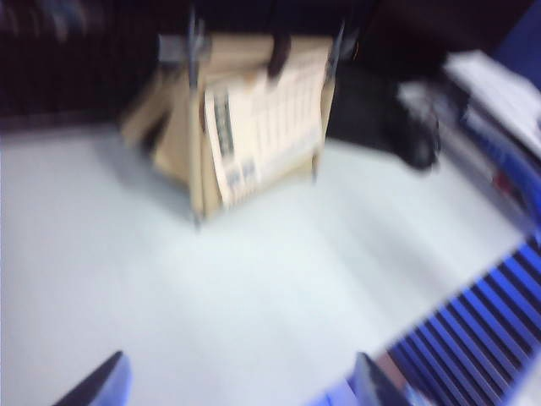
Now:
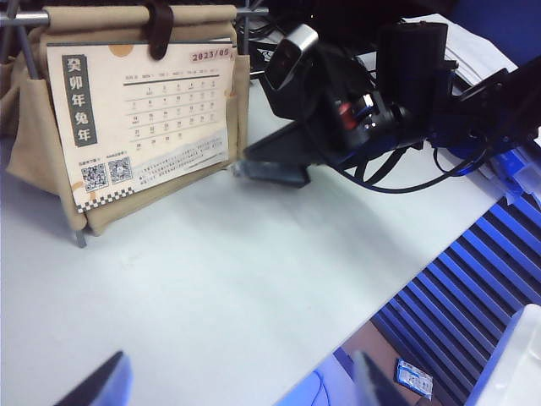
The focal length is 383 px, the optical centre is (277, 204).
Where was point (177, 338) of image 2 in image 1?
[221, 335]
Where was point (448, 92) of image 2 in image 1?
moved
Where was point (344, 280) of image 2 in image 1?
[376, 299]
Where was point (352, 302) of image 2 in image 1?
[383, 321]
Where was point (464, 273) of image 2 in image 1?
[484, 308]
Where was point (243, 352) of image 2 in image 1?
[281, 355]
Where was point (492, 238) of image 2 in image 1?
[516, 276]
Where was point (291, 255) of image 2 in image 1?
[327, 269]
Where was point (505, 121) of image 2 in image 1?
moved
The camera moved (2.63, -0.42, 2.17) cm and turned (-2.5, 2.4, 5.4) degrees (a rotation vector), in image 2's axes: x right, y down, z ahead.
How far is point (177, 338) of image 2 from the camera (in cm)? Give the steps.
Same point in image 1: (221, 335)
Lens distortion: small
With the camera's turn undone = (221, 335) rotated by (2.5, -2.4, -5.4) degrees = (217, 323)
Parallax in x = 217 - 177 = 40 px
Pixels from centre = 217 - 277 = -60 px
Depth = (focal length * move right - pixels from centre * move ahead) / parallax = (383 * 2.63 - (-60) * 2.17) / 40 = (1007.29 - (-130.2)) / 40 = 1137.49 / 40 = 28.4 cm
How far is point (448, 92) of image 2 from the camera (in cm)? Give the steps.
Same point in image 1: it moved, so can't triangulate
Depth: about 33.4 cm
